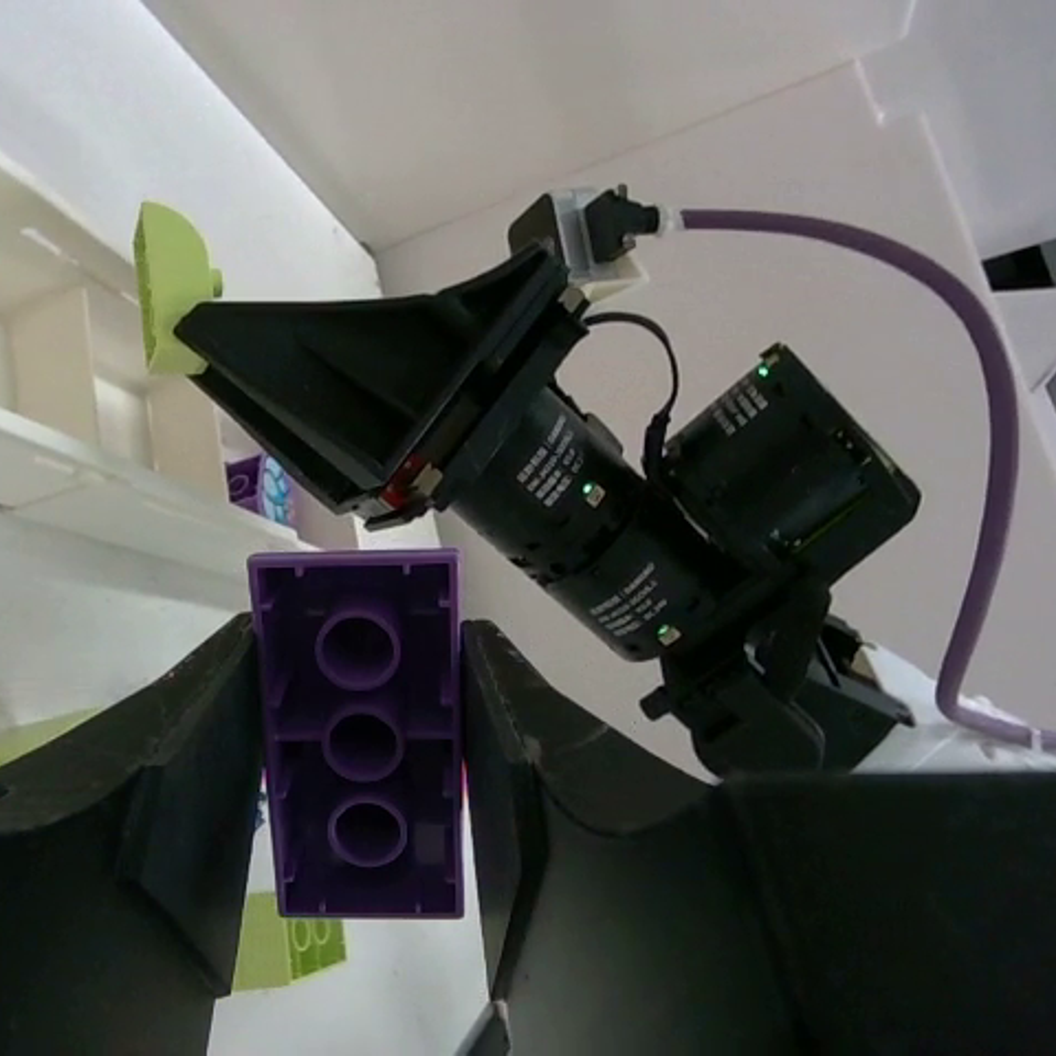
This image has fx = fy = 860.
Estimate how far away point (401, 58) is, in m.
0.694
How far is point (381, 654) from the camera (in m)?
0.133
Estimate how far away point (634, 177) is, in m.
0.876
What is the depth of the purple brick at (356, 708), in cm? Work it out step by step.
Physical size ≈ 5.9 cm
Edge pixels: (353, 552), (361, 915)
Size in pixels = √((361 - 353)² + (915 - 552)²) = 363 px
Distance from the camera = focal length × physical size / size in pixels = 860 × 5.9 / 363 = 14.0 cm
